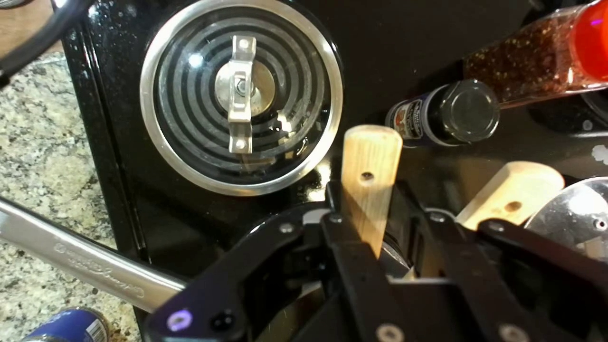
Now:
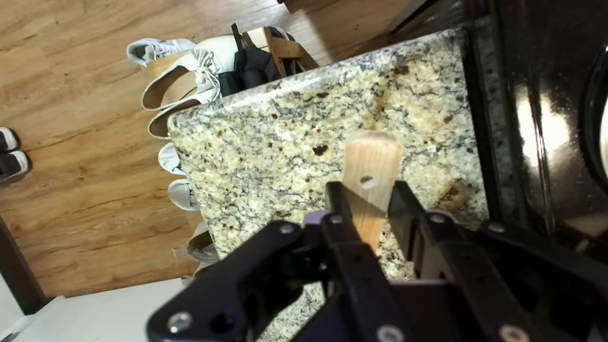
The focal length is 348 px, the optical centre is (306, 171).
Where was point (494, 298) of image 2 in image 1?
on the gripper
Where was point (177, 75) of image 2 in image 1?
out of view
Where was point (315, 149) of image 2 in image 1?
out of view
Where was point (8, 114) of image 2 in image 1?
out of view
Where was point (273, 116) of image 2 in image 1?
out of view
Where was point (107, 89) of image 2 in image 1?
out of view
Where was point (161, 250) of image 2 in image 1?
out of view
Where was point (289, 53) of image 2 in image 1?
hidden
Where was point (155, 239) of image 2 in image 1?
out of view
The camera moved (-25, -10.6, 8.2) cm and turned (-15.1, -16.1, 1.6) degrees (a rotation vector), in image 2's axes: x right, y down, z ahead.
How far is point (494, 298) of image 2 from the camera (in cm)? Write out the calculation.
Same point in image 1: it moves with the camera, so can't triangulate
Estimated depth ≈ 8.0 cm
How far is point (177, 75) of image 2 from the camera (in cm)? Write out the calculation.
Same point in image 1: out of view, so can't triangulate
Estimated depth ≈ 72.3 cm
